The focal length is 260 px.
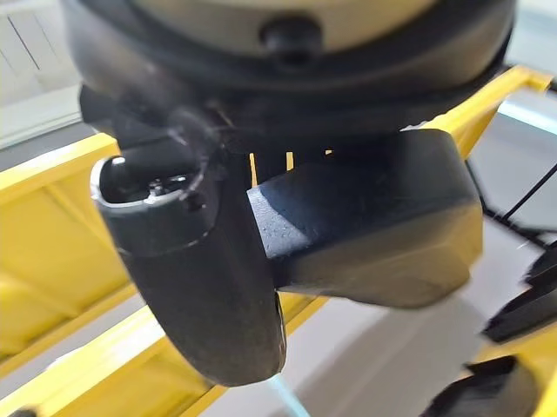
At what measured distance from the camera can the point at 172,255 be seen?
0.06 m

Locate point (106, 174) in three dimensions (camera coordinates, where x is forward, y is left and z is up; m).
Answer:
(0.062, 0.040, 0.010)

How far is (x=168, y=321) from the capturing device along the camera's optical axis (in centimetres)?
7.2

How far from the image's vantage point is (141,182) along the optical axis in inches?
2.47

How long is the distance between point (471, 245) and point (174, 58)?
99mm

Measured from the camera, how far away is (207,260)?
0.06m

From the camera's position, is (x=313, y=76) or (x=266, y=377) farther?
(x=266, y=377)

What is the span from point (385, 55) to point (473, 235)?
0.214 feet

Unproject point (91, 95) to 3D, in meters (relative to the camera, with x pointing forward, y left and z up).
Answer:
(0.057, 0.041, 0.027)

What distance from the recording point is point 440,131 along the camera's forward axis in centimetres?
8.0

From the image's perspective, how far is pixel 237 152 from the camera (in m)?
0.07

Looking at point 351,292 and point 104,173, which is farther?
point 351,292

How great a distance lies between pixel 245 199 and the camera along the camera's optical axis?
72 millimetres

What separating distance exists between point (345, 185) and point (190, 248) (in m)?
0.05

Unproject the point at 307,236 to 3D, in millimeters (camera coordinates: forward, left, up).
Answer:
(82, -9, -6)

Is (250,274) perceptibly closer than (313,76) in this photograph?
No

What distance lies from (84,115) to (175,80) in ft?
0.09

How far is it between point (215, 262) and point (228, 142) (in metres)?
0.03

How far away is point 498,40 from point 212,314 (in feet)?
0.30

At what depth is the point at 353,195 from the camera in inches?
3.15

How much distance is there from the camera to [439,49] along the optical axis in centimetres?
4.7
